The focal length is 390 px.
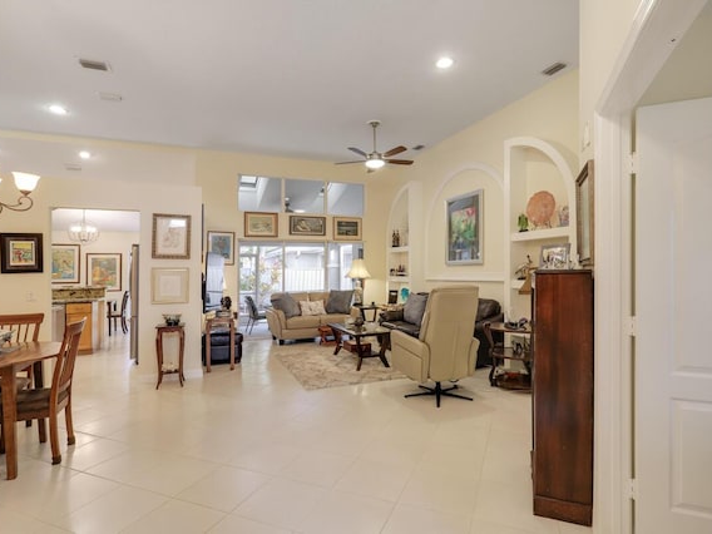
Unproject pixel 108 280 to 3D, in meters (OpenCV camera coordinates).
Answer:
(-6.01, 0.32, 9.53)

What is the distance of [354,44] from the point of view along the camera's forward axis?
3.87m

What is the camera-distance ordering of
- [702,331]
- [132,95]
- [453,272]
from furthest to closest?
[453,272], [132,95], [702,331]

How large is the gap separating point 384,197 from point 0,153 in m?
6.81

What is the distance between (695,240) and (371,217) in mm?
7327

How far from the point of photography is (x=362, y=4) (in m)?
3.27

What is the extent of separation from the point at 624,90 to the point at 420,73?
321 cm

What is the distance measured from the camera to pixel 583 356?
204cm

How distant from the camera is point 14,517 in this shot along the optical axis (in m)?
2.20

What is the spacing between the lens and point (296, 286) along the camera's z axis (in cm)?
849

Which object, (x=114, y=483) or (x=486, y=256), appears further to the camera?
(x=486, y=256)

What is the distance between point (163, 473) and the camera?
8.71ft

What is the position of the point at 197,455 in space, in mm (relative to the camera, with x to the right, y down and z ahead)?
(-1178, 1403, 2904)

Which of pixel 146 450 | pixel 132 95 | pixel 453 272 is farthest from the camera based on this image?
pixel 453 272

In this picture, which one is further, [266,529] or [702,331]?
[266,529]

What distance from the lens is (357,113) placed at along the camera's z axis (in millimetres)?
5648

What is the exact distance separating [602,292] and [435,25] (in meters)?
2.92

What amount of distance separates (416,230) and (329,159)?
2.46 metres

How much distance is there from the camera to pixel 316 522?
7.02 ft

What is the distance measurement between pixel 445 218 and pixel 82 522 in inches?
239

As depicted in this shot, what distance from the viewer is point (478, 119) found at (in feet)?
19.6

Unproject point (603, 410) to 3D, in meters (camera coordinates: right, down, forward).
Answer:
(1.18, 0.68, 1.82)

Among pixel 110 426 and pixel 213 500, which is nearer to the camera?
pixel 213 500
